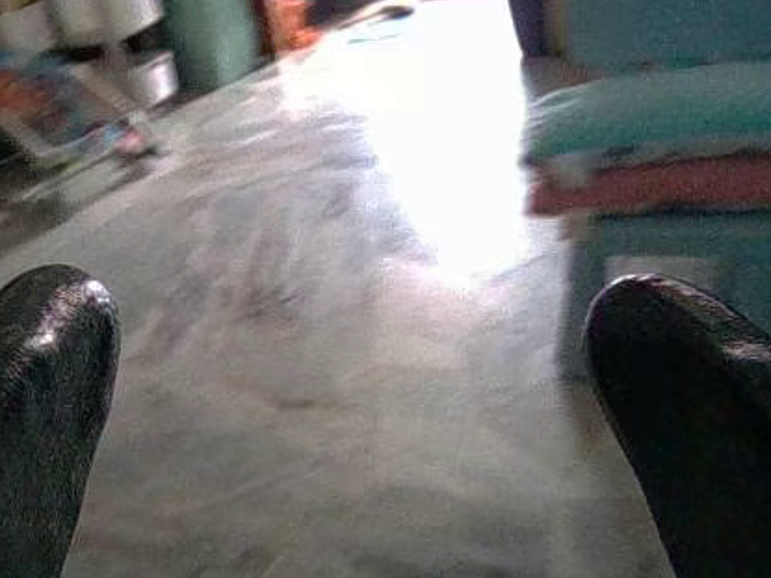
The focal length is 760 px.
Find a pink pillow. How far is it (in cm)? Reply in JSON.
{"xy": [764, 179], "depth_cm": 107.2}
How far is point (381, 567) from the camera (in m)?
1.049
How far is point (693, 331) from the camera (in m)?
0.085
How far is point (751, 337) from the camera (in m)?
0.085
